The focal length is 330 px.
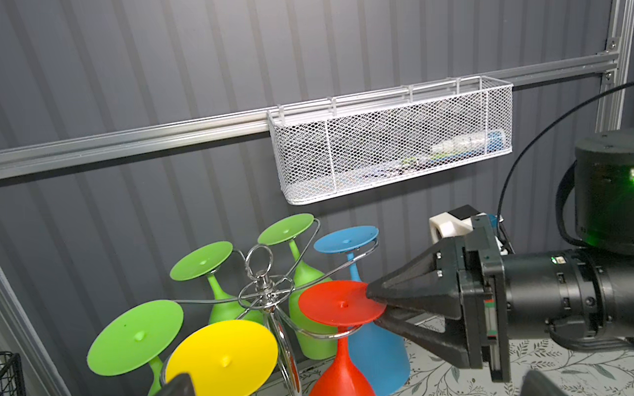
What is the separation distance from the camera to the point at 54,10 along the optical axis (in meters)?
0.466

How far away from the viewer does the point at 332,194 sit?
479 millimetres

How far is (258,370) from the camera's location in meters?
0.244

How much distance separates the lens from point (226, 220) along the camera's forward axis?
0.592 m

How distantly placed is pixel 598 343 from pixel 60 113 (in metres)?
0.641

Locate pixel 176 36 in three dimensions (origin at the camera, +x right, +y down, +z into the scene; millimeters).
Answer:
(-194, -213, 502)

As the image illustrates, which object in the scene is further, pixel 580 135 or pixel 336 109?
pixel 580 135

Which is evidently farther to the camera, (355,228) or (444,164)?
(444,164)

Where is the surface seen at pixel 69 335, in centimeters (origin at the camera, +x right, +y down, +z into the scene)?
(-39.0, 20.6, 58.5)

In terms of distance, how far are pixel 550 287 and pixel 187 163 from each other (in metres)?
0.508

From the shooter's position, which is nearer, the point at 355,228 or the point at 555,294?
the point at 555,294

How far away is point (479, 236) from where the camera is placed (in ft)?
0.733

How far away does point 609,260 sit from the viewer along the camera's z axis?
19.0 cm

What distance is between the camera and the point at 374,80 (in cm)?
57.9

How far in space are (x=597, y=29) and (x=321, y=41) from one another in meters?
0.622

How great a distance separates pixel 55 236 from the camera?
539 millimetres

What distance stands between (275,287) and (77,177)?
14.15 inches

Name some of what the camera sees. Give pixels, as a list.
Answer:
- chrome wine glass rack [263,287]
